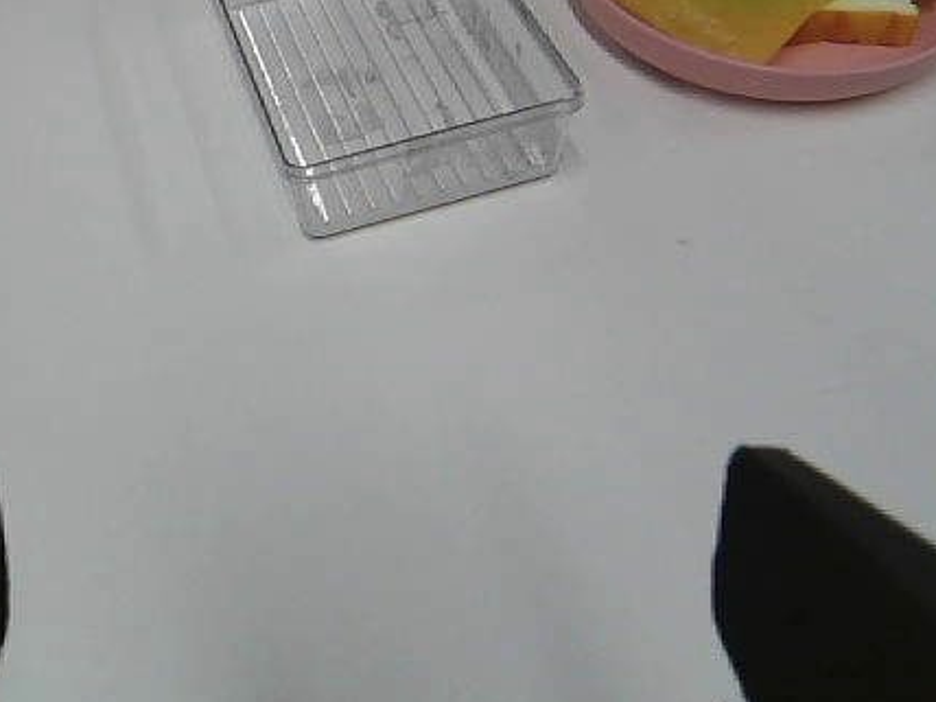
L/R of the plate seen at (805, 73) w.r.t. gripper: right
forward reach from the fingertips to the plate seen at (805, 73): 15.1 in
